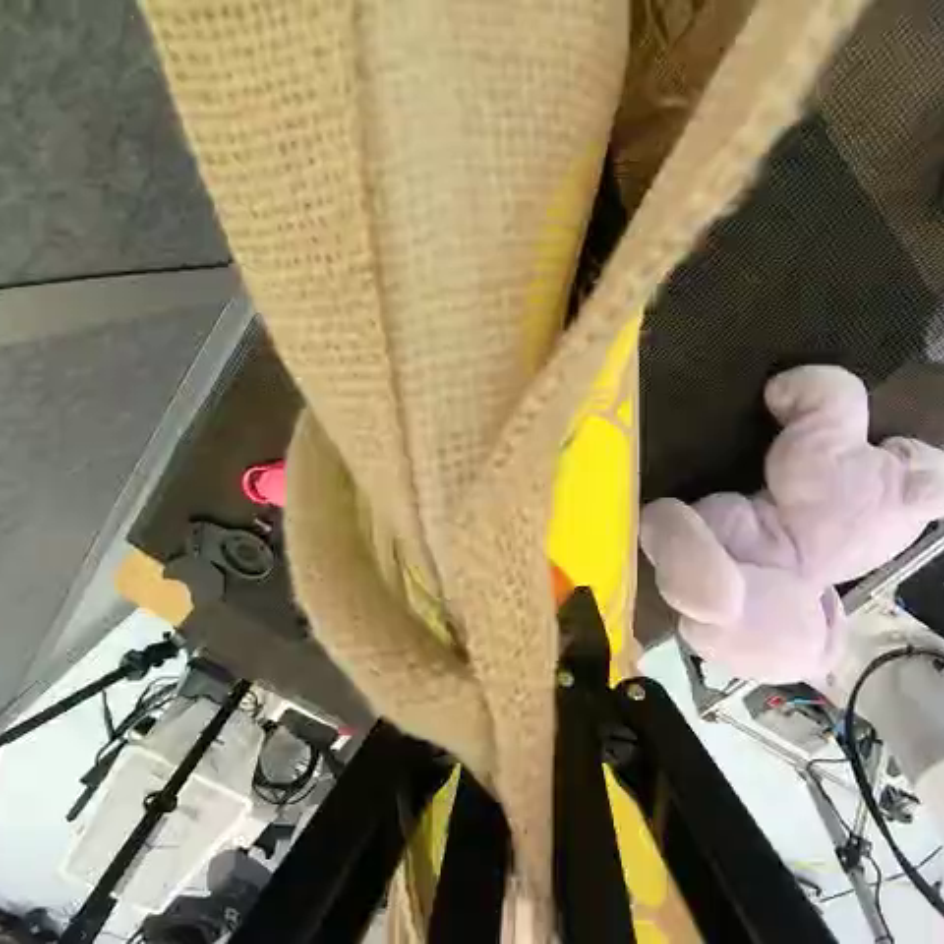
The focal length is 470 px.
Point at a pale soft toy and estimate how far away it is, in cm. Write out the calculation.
Location: (750, 569)
Edges: (689, 642), (866, 439)
Apparent size = √((866 - 689)² + (642 - 439)²) = 269 px
True size ≈ 23.3 cm
Distance from the camera = focal length · true size / apparent size = 470 · 23.3 / 269 = 40.7 cm
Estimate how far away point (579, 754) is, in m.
0.107
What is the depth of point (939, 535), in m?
0.628
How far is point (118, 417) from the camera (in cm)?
41.7
